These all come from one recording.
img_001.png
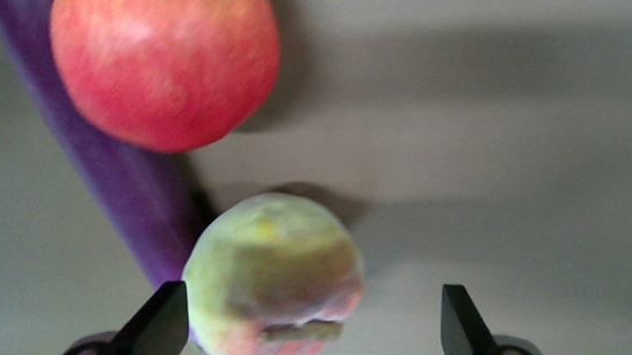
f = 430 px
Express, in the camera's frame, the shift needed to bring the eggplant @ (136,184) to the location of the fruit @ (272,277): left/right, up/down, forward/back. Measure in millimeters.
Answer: right: 67, down: 32, back: 29
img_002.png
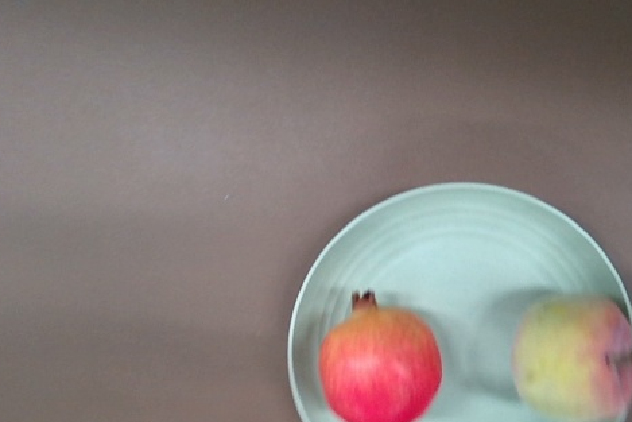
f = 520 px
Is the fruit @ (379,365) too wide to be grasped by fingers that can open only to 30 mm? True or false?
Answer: true
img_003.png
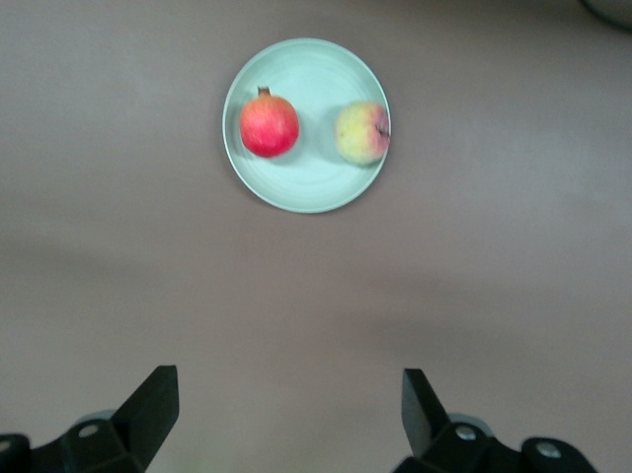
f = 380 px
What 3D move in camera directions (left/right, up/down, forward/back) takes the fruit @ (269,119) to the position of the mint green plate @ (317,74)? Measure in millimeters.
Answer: right: 59, up: 78, forward: 52
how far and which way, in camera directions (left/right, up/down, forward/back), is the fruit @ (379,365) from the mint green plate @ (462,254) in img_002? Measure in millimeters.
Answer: left: 55, down: 67, back: 49
